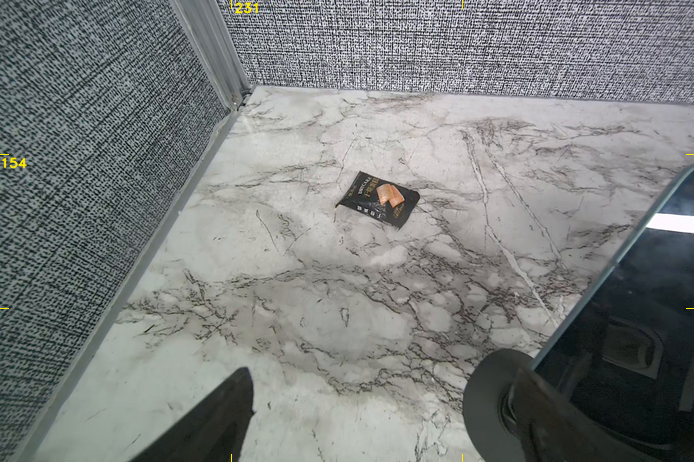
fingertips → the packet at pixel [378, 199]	20.2 centimeters
